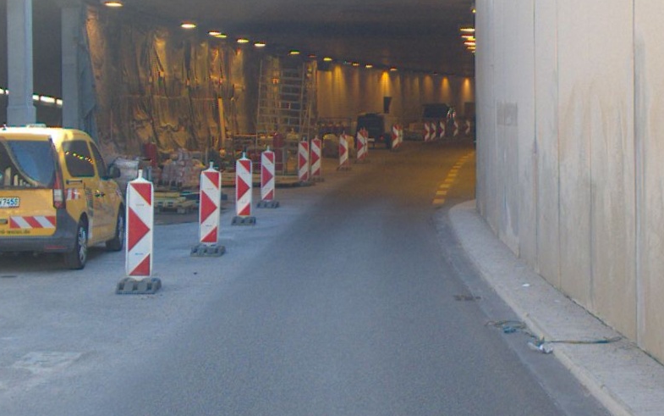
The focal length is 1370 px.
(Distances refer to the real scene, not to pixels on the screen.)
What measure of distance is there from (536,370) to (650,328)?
99cm

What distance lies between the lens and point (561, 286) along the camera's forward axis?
15.0 metres

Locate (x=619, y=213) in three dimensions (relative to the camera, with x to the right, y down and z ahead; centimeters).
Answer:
(243, 5, 1154)

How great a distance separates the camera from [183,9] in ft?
116

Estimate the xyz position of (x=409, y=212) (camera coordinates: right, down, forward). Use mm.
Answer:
(1643, 86, 28709)

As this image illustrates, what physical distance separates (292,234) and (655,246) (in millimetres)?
13799

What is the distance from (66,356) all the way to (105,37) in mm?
22996

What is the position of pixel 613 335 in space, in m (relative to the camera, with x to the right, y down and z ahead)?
(2.33, 1.00, 11.30)

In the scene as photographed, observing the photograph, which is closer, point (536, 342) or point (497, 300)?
point (536, 342)

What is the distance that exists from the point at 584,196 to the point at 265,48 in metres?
43.9

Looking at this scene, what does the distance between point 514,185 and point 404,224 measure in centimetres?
606

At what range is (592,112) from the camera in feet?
41.6

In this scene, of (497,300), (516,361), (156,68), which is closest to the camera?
(516,361)

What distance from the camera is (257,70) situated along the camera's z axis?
56.0 meters

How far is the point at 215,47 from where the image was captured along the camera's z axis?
4765cm

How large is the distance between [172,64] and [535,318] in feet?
97.2

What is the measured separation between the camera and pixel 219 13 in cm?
3681

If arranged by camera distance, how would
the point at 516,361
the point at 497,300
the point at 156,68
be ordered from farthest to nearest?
1. the point at 156,68
2. the point at 497,300
3. the point at 516,361

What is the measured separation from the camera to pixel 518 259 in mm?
18181

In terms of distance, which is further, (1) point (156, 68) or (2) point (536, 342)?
(1) point (156, 68)

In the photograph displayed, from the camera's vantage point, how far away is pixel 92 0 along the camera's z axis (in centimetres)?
3091

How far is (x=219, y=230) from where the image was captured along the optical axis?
2428 cm
